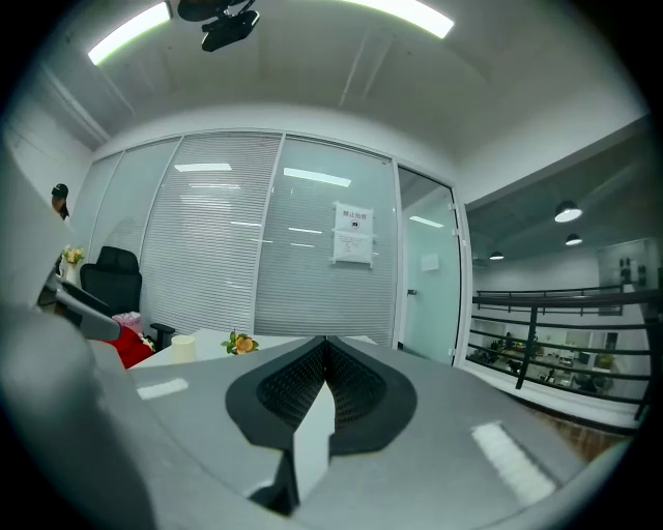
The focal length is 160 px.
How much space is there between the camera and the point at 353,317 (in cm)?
111.0

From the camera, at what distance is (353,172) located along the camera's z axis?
4.075 ft

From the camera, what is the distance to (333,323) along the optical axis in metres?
1.08

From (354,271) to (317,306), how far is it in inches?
14.60

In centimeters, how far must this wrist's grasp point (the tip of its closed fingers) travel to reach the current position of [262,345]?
72.8

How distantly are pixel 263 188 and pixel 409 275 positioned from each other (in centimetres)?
202.9

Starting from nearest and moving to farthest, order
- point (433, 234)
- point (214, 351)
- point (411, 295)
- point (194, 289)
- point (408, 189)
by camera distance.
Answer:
point (214, 351)
point (194, 289)
point (408, 189)
point (433, 234)
point (411, 295)

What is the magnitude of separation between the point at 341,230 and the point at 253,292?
2.489 feet

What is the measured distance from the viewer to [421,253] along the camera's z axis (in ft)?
6.10

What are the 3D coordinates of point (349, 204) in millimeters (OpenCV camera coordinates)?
(155, -454, 1190)

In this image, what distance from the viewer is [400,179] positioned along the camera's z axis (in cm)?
138.1

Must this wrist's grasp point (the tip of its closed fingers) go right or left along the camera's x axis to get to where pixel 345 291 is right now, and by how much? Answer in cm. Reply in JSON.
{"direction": "right", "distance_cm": 11.9}

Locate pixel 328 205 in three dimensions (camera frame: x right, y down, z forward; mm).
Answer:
(-8, -433, 1161)

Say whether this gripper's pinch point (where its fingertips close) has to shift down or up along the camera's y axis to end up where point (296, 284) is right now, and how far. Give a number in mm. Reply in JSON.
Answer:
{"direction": "down", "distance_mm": 99}

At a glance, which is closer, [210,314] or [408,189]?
[210,314]

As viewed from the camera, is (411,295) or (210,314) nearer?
(210,314)

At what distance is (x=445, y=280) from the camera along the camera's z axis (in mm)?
1531

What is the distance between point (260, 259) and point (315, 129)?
1289 millimetres

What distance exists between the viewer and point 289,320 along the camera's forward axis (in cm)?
102.0

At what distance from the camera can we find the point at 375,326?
1.14m

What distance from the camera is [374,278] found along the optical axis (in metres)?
1.17

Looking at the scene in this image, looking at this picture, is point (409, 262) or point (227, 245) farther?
point (409, 262)

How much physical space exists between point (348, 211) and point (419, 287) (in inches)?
56.62

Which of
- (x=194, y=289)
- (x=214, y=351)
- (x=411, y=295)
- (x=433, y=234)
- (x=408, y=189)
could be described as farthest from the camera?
(x=411, y=295)

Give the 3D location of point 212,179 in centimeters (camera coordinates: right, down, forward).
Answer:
(-93.6, -66.1, 100.1)

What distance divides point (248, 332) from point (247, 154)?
1.40 metres

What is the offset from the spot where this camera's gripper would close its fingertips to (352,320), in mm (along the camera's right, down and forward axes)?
(174, 376, 999)
